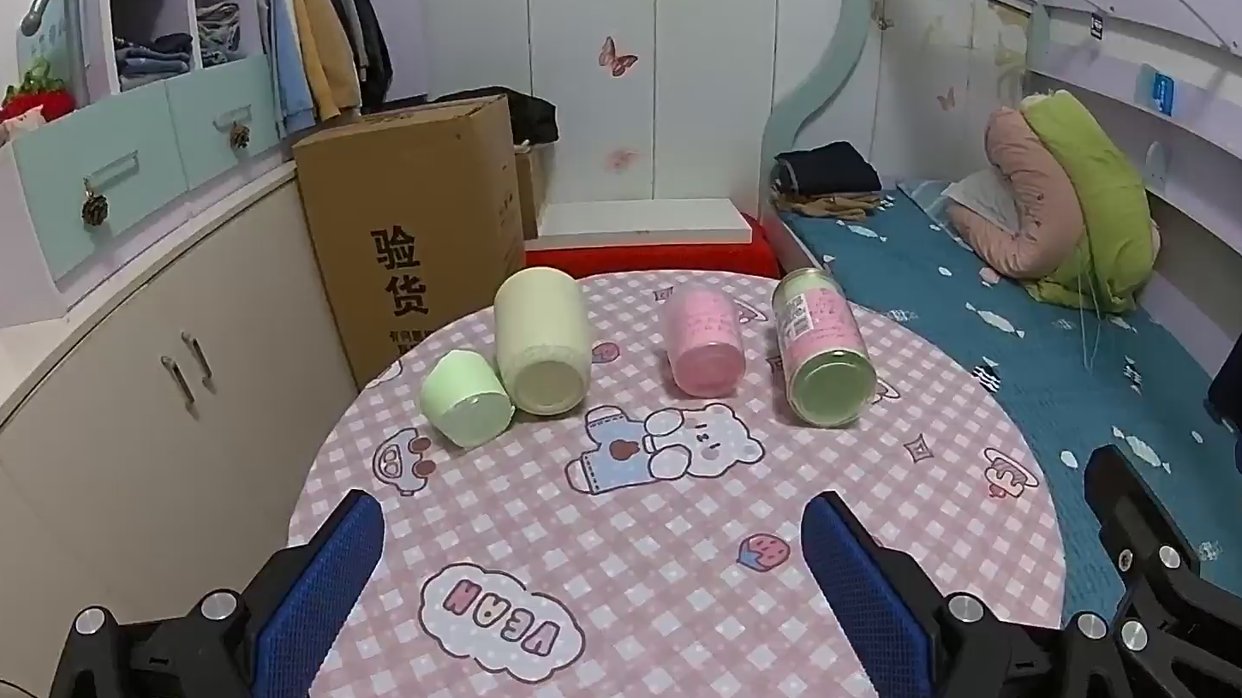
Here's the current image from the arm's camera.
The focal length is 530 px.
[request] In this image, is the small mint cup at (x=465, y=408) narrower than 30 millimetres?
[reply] no
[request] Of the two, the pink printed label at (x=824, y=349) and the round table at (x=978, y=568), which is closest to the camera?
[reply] the round table
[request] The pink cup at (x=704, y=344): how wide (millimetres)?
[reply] around 58 millimetres
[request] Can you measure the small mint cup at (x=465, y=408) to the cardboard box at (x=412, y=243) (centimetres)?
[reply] around 84.6 centimetres
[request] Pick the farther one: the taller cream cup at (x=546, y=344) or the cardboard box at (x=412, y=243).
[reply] the cardboard box
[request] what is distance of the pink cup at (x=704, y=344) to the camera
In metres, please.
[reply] around 0.376 metres
